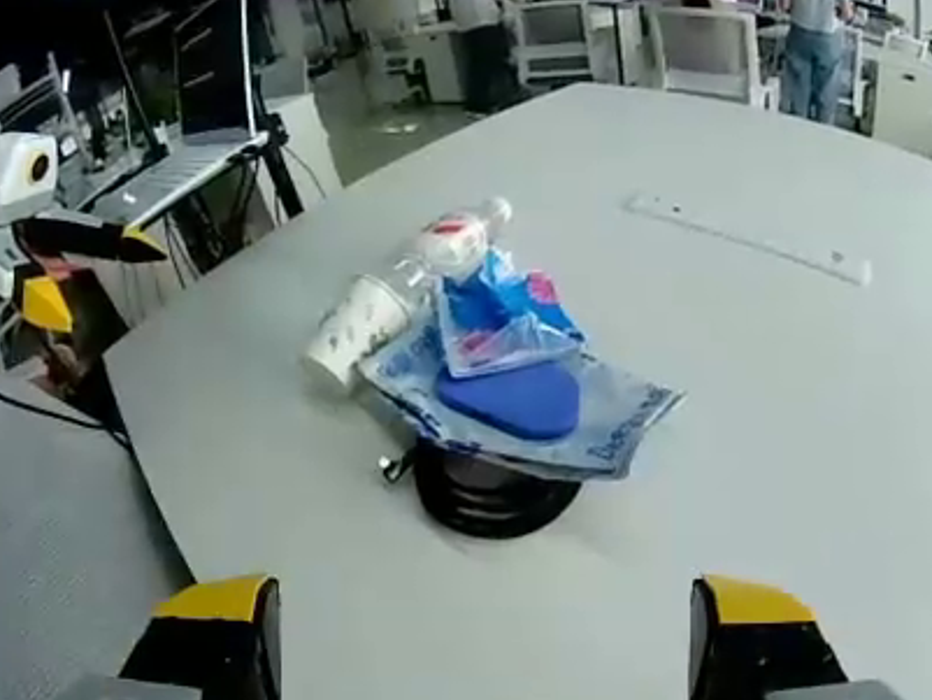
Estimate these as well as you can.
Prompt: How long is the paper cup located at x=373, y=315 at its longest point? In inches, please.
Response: 3.5 in

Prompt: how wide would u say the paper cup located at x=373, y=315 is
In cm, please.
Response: 4.6 cm

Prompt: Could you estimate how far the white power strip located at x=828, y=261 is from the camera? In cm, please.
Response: 40.5 cm

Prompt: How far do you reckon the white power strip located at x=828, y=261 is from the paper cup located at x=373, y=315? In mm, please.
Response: 457 mm

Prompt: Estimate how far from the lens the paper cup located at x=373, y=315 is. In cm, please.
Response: 37.9 cm

